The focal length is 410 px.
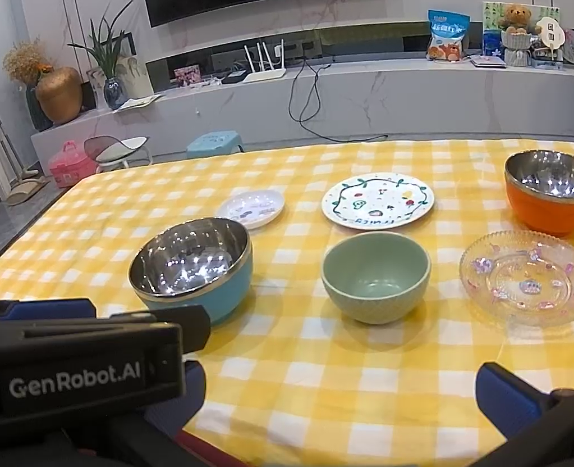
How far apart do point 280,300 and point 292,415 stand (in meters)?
0.143

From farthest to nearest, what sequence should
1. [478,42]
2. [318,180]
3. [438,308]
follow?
[478,42], [318,180], [438,308]

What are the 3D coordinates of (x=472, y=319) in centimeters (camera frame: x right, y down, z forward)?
(17.0, 7.8, 35.7)

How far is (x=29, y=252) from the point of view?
2.232 ft

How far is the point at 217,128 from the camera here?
2.078 metres

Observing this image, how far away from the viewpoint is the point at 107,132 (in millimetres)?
2263

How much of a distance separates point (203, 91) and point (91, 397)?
209.4 centimetres

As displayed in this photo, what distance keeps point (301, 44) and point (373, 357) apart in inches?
77.35

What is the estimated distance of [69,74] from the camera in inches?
89.93

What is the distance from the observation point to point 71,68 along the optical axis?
232.6 centimetres

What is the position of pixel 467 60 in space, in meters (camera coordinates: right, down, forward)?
(0.816, -0.826, 1.730)

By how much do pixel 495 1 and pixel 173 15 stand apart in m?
1.604

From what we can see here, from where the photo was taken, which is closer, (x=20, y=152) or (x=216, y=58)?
(x=216, y=58)

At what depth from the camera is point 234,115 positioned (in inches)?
79.41

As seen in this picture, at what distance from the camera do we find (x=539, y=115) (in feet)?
5.274

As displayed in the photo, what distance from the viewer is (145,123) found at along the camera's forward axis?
7.097ft

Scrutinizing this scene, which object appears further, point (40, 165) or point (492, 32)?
point (40, 165)

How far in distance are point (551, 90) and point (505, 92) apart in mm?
220

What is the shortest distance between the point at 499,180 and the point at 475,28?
157.4 cm

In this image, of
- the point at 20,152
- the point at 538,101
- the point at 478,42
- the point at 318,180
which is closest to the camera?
the point at 318,180

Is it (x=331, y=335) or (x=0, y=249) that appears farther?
(x=0, y=249)

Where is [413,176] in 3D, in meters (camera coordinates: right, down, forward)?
(0.189, -0.088, 0.612)

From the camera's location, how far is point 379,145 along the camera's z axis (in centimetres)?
73.3
